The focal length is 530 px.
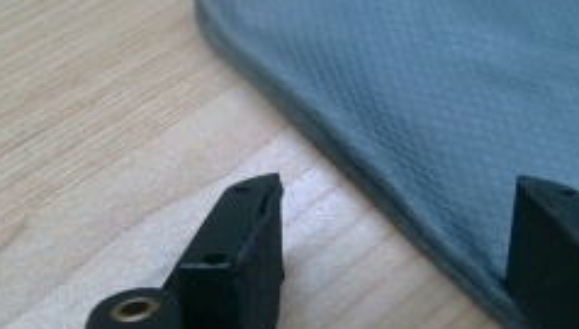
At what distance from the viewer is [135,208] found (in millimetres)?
120

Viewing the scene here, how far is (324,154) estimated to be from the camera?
12.6 centimetres

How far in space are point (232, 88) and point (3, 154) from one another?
5.5cm

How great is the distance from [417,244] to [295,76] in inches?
2.03

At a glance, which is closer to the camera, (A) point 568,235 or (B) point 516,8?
(A) point 568,235

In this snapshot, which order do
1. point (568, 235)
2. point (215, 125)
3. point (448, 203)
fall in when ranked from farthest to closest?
point (215, 125), point (448, 203), point (568, 235)

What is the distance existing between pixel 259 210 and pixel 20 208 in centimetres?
6.6

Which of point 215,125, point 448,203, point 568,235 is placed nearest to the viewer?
point 568,235

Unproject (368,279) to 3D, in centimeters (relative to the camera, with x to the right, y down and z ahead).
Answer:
(1.7, 2.4, 10.9)

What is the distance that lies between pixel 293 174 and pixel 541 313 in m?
0.063

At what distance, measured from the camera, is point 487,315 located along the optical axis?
103mm

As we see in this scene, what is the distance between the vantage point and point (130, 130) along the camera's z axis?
13.1 cm

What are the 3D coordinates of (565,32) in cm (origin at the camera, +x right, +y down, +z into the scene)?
(7.8, -3.7, 14.2)

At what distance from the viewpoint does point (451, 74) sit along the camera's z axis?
13.2cm

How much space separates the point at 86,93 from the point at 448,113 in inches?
3.53

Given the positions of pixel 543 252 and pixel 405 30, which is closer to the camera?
pixel 543 252

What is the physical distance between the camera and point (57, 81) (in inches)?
5.48

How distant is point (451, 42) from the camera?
13.7 cm

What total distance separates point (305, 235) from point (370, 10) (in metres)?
0.065

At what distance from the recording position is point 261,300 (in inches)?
3.15

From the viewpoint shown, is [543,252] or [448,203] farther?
[448,203]

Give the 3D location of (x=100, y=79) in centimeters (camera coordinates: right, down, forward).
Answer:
(-4.7, -2.1, 13.9)

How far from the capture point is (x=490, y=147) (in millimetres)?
119
